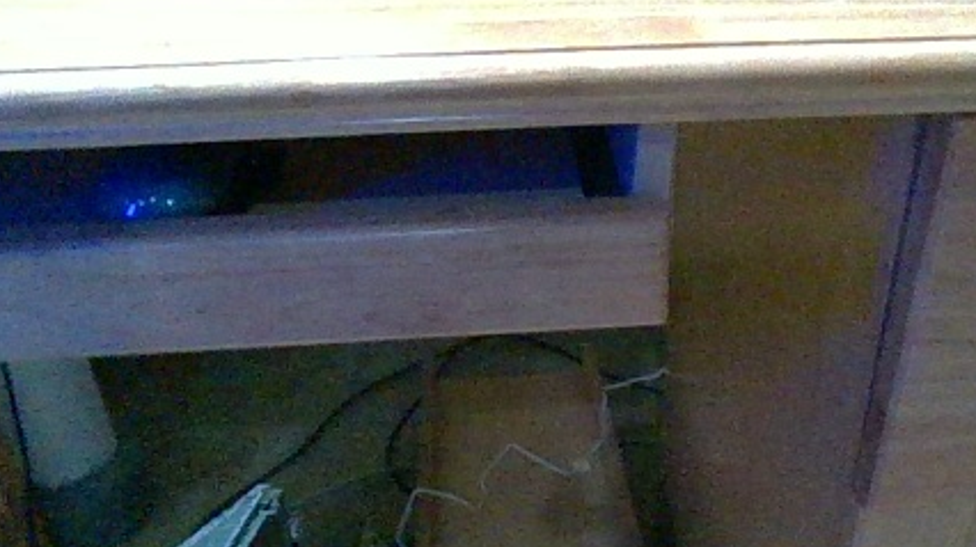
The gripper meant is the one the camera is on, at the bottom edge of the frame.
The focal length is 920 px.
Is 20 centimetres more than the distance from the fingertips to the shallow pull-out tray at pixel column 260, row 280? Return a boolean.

false

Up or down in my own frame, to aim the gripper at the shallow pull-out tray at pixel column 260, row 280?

down

